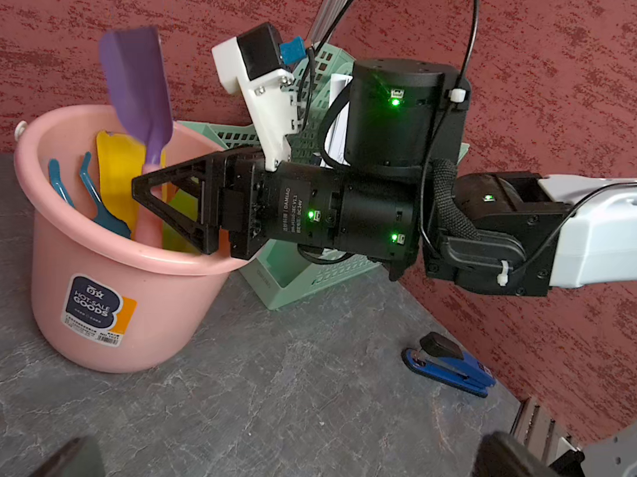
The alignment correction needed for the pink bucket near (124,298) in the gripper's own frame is 13 cm to the left and 10 cm down.
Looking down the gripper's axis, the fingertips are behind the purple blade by 27 cm.
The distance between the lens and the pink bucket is 31 cm.
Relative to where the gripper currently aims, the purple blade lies 12 cm to the left and 2 cm up.
